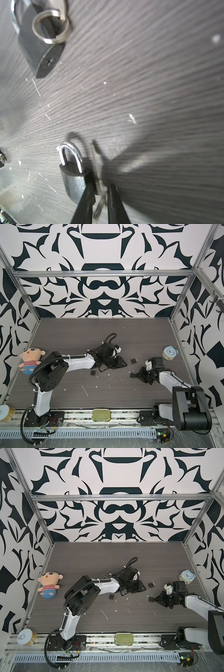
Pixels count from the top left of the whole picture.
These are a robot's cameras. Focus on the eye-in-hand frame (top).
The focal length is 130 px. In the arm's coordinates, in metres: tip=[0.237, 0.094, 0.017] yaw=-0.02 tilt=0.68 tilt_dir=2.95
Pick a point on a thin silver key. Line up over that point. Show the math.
Thin silver key: pixel (100, 185)
Spot straight below the gripper: (104, 184)
Gap right in the picture: about -0.004 m
Gap up in the picture: about -0.004 m
Picture right, in the arm's axes = (cos(yaw), sin(yaw)) = (cos(-0.02), sin(-0.02)) = (1.000, -0.020)
Picture up, in the arm's axes = (-sin(yaw), cos(yaw)) = (0.020, 1.000)
Move = gap right * picture right + gap up * picture up = -0.004 * (1.000, -0.020) + (-0.004) * (0.020, 1.000) = (-0.004, -0.004) m
Goal = tip + move = (0.237, 0.094) + (-0.004, -0.004) = (0.233, 0.090) m
Distance to move = sqrt((-0.004)^2 + (-0.004)^2) = 0.006 m
Lined up to begin with (within 0.02 m)? 0.006 < 0.02, so yes
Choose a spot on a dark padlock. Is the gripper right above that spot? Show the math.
Dark padlock: pixel (73, 184)
Spot straight below the gripper: (104, 184)
Gap right in the picture: about -0.020 m
Gap up in the picture: about -0.002 m
Picture right, in the arm's axes = (cos(yaw), sin(yaw)) = (cos(-0.02), sin(-0.02)) = (1.000, -0.020)
Picture up, in the arm's axes = (-sin(yaw), cos(yaw)) = (0.020, 1.000)
Move = gap right * picture right + gap up * picture up = -0.020 * (1.000, -0.020) + (-0.002) * (0.020, 1.000) = (-0.020, -0.002) m
Goal = tip + move = (0.237, 0.094) + (-0.020, -0.002) = (0.217, 0.092) m
Distance to move = sqrt((-0.020)^2 + (-0.002)^2) = 0.02010 m
Lined up (within 0.02 m)? 0.02010 >= 0.02, so no
